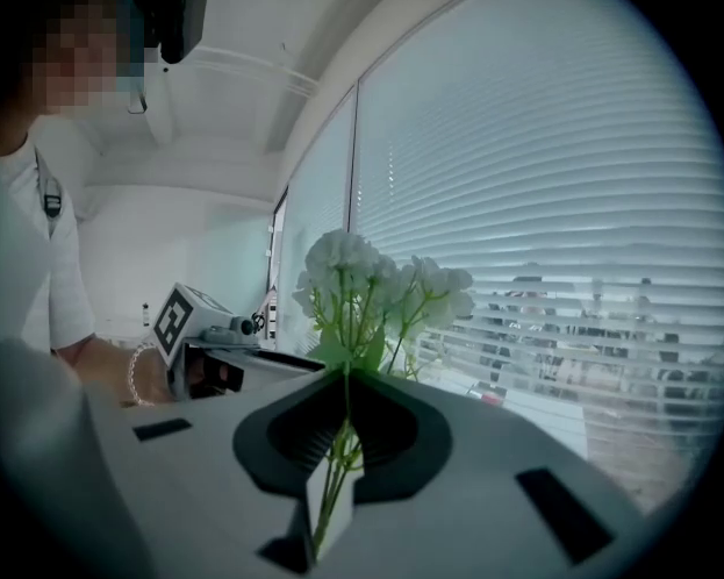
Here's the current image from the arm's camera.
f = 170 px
1. Say which is more distant from the camera: the spot at (515, 290) or the spot at (288, 193).
spot at (288, 193)
2. What's the distance from my viewpoint to the spot at (467, 355) (m)? Just the number.
0.28
3. From the camera, how far is the spot at (277, 254) (m)? Just the number.
2.13
4. Depth estimate for the spot at (499, 156), please. Answer in m. Just the number.
0.21
5. The spot at (467, 355) to the spot at (499, 156), how far (m)? Just the number.
0.36
